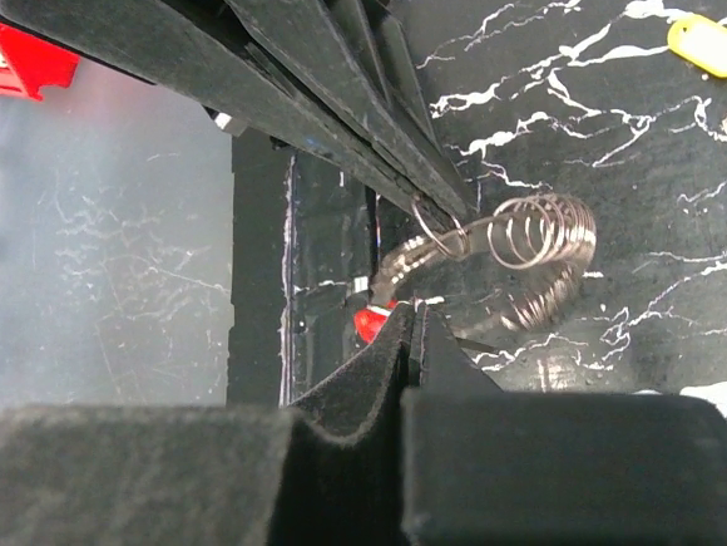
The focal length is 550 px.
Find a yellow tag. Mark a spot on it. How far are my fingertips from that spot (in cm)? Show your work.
Where the fingertips would meet: pixel (415, 314), depth ≈ 14.9 cm
Yellow tag: pixel (703, 40), depth ≈ 29.0 cm
Forward = object depth - fingertip depth = 29.0 - 14.9 = 14.1 cm
Right of the fingertips ≈ 14.7 cm
Down from the fingertips ≈ -13.0 cm
Straight-line distance = √(forward² + right² + down²) = √(14.1² + 14.7² + (-13.0)²) = 24.2 cm
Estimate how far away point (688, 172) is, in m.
0.285
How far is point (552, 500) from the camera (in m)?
0.030
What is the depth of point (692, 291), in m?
0.273
